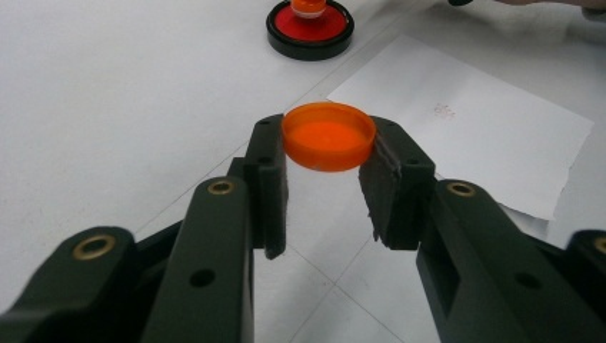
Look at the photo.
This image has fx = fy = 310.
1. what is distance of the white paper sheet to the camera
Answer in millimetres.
192 millimetres.
